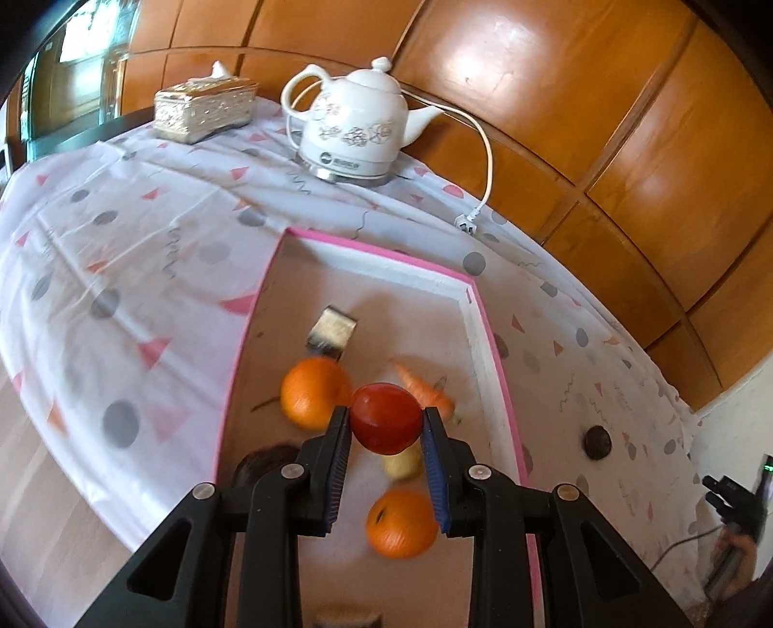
Question: Distance from the small red tomato at pixel 385,415 to the pink-edged tray at pixel 420,312, in centimetres? Format: JSON
Answer: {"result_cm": 16.8}

Question: Can the hand, opened 1cm, get around the small red tomato at pixel 385,415? Format: JSON
Answer: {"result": false}

Question: Camera distance of the small red tomato at pixel 385,415, in centimetres? Format: JSON
Answer: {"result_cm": 10.4}

